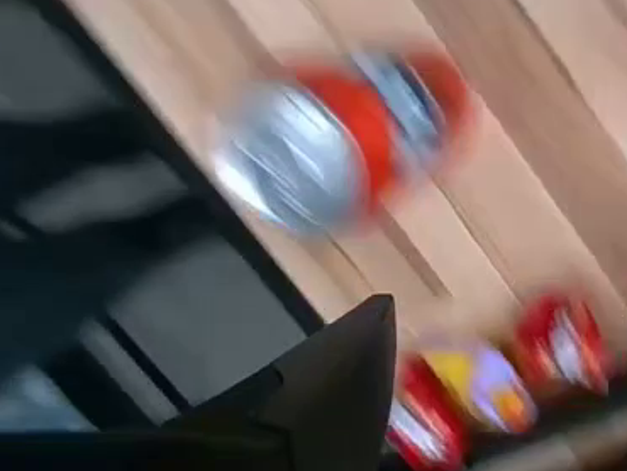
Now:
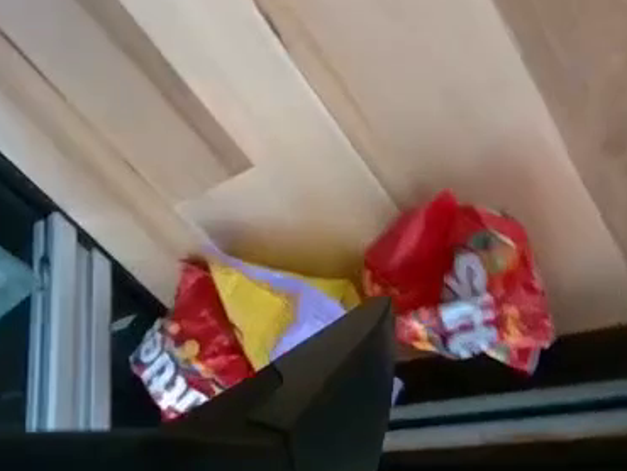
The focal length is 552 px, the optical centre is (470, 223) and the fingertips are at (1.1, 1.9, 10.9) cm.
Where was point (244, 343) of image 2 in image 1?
[451, 397]
